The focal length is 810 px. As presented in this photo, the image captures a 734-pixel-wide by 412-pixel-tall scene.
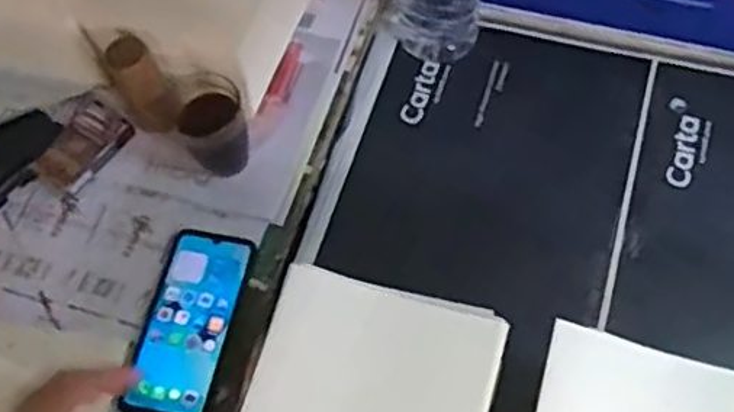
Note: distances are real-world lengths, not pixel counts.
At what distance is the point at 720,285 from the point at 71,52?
69.4cm

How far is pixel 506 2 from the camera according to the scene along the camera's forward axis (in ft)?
2.879

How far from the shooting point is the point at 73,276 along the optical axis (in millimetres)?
771

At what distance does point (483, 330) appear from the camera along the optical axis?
1.906 feet

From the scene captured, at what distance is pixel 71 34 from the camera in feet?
2.740

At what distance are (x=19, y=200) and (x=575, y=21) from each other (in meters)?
0.614

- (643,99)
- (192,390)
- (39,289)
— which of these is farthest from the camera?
(643,99)

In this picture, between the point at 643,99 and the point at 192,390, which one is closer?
the point at 192,390

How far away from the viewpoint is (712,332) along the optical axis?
2.450 ft

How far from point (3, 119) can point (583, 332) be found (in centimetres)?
63.7

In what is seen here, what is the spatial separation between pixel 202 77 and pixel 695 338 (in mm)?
526

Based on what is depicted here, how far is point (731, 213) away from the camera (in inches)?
31.55

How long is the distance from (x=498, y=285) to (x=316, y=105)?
0.272m

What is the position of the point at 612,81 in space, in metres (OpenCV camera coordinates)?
(0.267, -0.135, 0.870)

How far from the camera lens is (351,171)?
0.848m

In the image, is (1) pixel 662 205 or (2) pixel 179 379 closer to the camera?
(2) pixel 179 379

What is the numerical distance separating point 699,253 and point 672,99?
0.175 m

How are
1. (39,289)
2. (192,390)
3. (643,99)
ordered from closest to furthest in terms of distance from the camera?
(192,390), (39,289), (643,99)

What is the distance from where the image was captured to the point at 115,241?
784mm

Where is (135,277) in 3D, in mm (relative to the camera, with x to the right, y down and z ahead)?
(-218, 68, 770)

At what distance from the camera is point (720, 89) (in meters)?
0.867

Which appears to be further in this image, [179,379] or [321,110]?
[321,110]

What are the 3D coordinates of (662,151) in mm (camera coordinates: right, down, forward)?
(306, -56, 828)
